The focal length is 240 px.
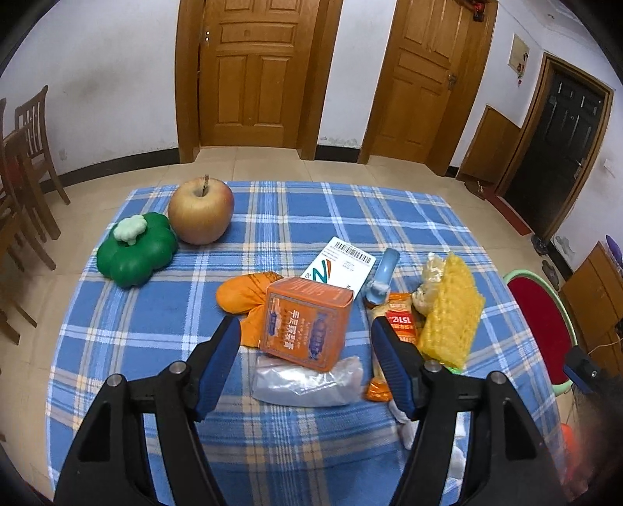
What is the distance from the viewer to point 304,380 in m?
0.13

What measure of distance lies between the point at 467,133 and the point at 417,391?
2.49 metres

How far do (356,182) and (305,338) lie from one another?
1554 millimetres

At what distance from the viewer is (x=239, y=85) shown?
1352 millimetres

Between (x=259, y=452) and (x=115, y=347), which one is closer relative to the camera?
(x=259, y=452)

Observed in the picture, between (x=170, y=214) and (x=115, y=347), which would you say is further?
(x=170, y=214)

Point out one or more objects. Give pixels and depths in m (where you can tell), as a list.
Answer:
- blue plaid tablecloth (155, 331): 0.163 m
- orange carton (307, 323): 0.134 m
- clear plastic bag (307, 383)
- orange-red sachet (401, 317): 0.185 m
- yellow foam fruit net (451, 311)
- white card (342, 264): 0.217 m

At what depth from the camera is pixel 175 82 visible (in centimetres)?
101.2

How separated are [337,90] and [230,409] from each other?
5.605ft

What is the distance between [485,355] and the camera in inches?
7.23

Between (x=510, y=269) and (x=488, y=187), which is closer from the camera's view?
(x=510, y=269)

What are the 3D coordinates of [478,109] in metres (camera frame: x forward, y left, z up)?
(1.467, -1.559, 1.363)

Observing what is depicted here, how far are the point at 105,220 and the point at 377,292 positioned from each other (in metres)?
1.49

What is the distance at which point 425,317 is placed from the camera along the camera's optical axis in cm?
21.4

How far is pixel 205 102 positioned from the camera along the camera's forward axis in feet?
4.58

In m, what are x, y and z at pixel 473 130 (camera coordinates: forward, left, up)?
(1.641, -1.573, 1.220)

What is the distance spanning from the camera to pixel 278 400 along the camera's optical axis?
135 mm

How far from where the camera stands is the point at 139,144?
124.6cm
